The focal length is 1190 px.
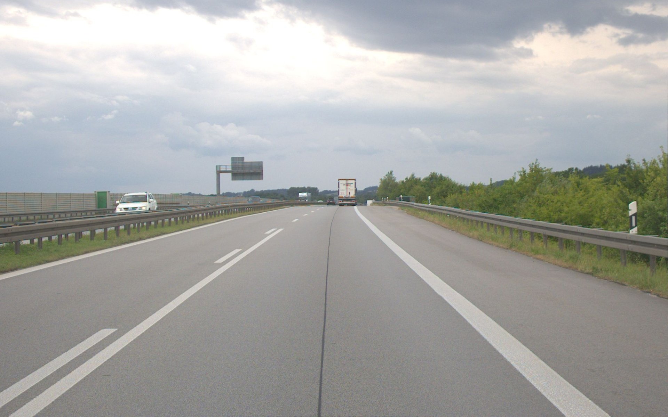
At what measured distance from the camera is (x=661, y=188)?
96.1 ft

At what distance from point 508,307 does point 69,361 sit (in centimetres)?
696

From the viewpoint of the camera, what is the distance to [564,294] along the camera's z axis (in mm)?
17439

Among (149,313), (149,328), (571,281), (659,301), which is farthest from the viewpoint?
(571,281)

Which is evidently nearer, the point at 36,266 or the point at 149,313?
the point at 149,313

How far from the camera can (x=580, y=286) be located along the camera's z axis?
1905 centimetres

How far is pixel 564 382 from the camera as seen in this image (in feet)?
31.3

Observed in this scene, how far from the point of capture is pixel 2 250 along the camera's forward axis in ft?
78.3

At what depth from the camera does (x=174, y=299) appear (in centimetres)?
1629

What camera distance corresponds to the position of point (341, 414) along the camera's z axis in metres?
8.16

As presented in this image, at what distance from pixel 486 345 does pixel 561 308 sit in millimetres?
4117

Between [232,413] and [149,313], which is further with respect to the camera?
[149,313]

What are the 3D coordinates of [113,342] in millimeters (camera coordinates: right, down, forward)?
(-2161, 1365, 11811)

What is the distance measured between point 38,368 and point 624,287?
36.6ft

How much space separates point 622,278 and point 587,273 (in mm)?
2084

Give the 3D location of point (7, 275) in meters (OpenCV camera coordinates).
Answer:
(-5.58, 1.23, 20.56)

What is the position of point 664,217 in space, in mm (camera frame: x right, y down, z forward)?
(7797, 299, 27918)

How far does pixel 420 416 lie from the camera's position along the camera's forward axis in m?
8.06

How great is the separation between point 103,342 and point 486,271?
39.0 ft

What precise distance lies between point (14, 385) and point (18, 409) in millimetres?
1089

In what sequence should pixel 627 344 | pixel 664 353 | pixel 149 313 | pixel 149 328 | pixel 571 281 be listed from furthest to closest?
1. pixel 571 281
2. pixel 149 313
3. pixel 149 328
4. pixel 627 344
5. pixel 664 353

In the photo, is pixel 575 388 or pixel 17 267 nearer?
pixel 575 388

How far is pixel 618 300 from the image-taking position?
16.7 metres
